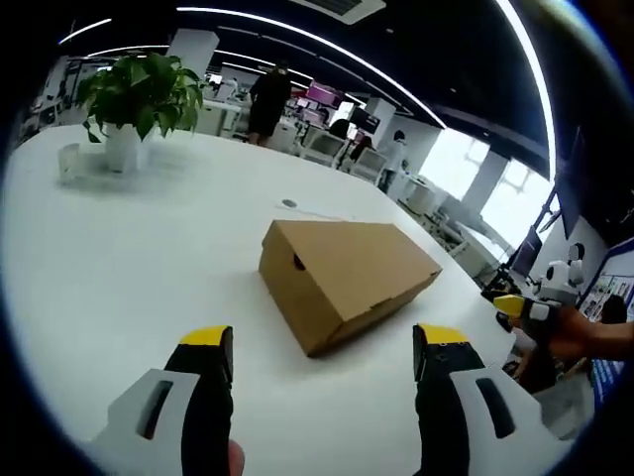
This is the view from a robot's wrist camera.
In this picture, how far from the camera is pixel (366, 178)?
The depth is 327.5 cm.
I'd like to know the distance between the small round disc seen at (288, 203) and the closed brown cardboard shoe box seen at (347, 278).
Just about 35.3 cm.
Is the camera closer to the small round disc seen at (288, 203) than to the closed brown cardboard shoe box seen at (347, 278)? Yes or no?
No
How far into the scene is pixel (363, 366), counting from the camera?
The depth is 23.2 cm.
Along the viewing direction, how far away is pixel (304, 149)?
That's 245.9 cm.
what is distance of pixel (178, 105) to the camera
Depth: 34.1 cm.
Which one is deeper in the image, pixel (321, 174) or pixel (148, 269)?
Pixel (321, 174) is the farther one.
